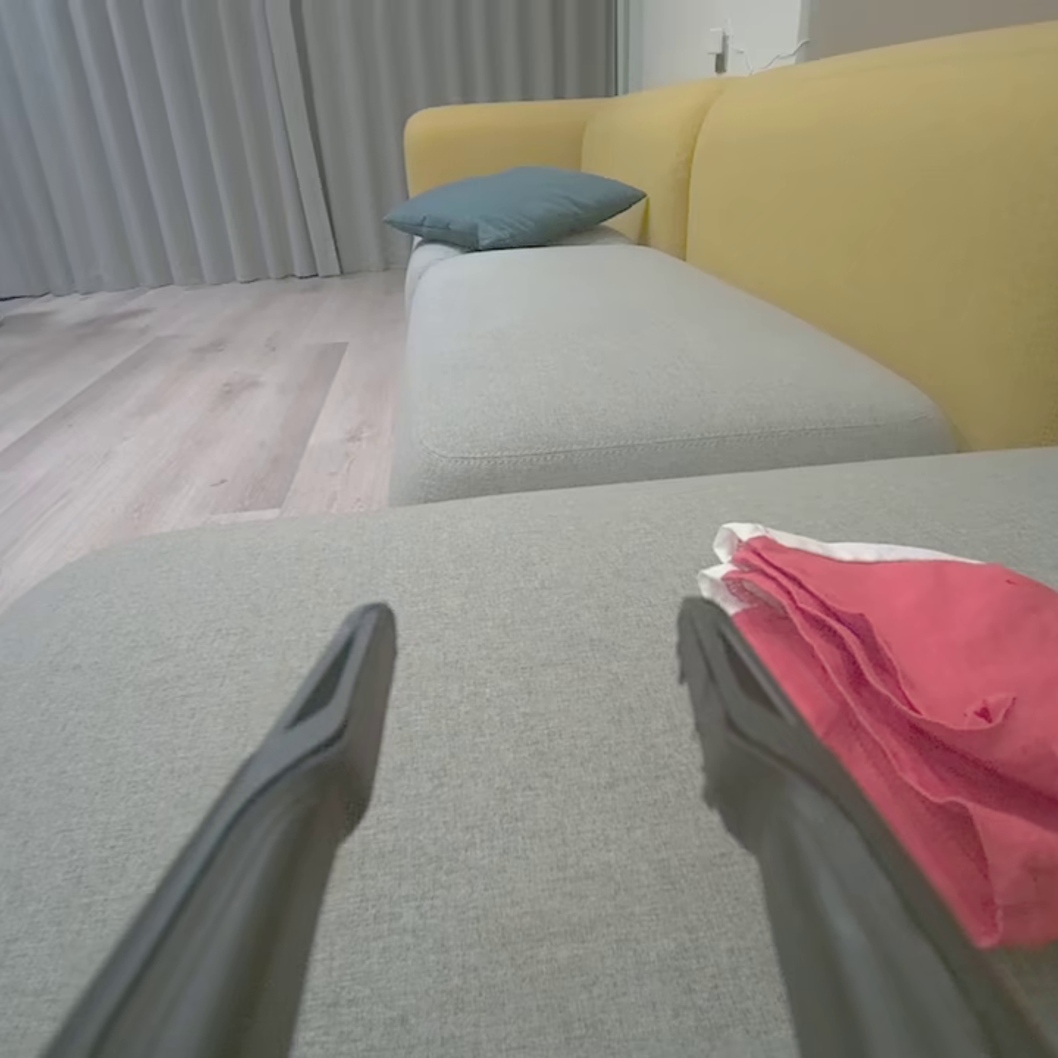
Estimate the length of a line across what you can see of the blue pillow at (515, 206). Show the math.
Actual span ≈ 63.9 cm
Edges: (386, 216), (643, 197)
Apparent span = √((643 − 386)² + (216 − 197)²) = 258 px
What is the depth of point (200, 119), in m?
3.127
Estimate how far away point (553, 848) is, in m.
0.243
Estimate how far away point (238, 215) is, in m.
3.334
